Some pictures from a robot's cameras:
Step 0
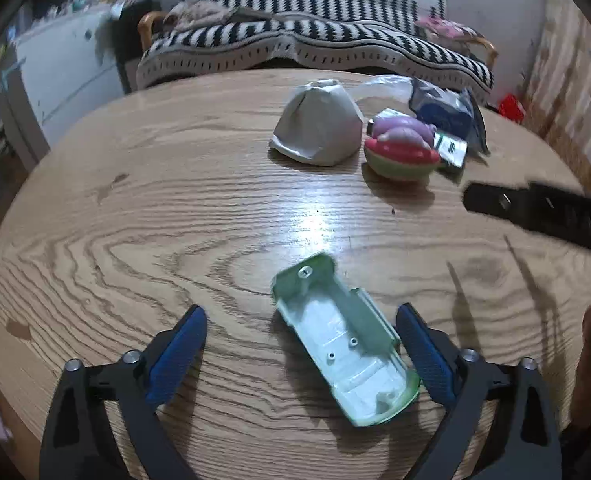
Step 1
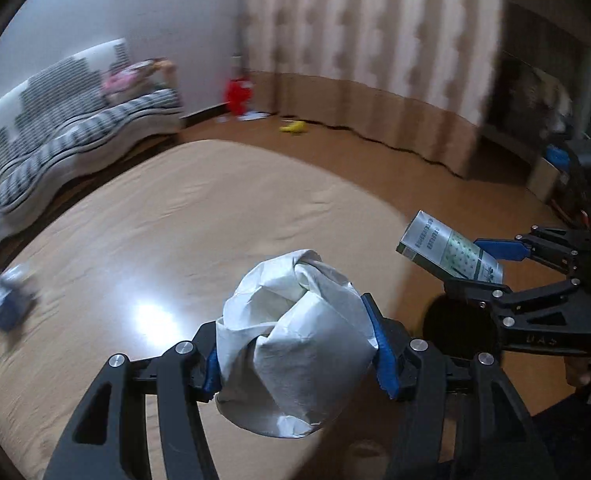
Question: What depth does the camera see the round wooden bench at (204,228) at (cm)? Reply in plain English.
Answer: Close to 28.6cm.

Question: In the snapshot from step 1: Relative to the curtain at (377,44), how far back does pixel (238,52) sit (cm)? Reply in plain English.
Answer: Around 57.1cm deeper.

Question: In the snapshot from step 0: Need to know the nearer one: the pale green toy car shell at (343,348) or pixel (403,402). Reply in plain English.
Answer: Pixel (403,402), I think.

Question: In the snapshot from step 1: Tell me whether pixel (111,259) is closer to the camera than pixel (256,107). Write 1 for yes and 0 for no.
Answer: 1

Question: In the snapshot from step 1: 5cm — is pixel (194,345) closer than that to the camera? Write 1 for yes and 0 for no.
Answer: 0

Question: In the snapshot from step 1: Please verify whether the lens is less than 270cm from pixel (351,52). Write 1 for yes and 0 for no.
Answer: 1

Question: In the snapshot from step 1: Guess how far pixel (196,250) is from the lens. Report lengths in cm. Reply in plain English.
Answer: Roughly 26.1cm.

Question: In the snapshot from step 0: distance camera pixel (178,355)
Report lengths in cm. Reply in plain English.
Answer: The camera is 8.1cm from pixel (178,355).

